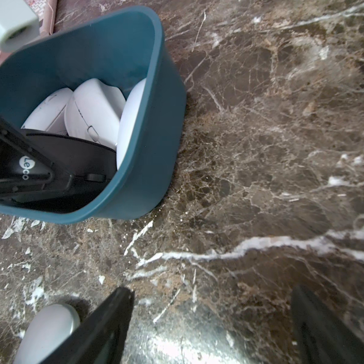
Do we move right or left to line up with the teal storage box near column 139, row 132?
Left.

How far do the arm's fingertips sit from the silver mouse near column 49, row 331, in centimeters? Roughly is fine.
Approximately 16 centimeters.

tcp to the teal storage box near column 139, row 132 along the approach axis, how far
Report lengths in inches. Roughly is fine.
Approximately 2 inches.

